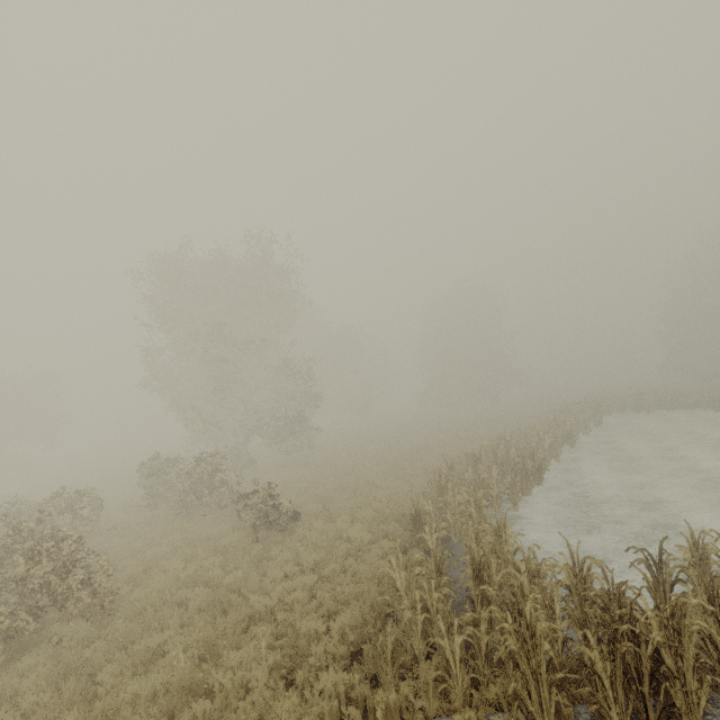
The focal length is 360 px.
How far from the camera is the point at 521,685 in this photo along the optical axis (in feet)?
15.9

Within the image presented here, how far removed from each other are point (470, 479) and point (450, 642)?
979cm

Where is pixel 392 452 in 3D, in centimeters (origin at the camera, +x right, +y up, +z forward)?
(223, -645, 2503)

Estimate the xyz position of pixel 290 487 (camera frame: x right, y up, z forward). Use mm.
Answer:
(-3673, -6778, 19109)

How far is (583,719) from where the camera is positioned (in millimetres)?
4738

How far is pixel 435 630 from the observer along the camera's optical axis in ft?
22.9

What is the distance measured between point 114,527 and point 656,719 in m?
18.1

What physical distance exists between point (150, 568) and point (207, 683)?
6229mm

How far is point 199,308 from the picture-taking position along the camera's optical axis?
2622 centimetres

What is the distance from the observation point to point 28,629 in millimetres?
8039

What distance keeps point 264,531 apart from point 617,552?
10966 mm

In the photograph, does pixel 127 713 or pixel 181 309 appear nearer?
pixel 127 713

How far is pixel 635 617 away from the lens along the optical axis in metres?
4.76

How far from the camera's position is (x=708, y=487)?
13.9 meters

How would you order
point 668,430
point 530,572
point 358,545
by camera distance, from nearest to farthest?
point 530,572
point 358,545
point 668,430

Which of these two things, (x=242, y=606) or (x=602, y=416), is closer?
(x=242, y=606)

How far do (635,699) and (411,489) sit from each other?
12.4 m

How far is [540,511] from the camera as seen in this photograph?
13273 mm

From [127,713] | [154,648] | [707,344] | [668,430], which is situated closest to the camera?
[127,713]

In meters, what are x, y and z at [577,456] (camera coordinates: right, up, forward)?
(12.34, -5.45, 20.41)

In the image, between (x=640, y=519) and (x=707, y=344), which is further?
(x=707, y=344)
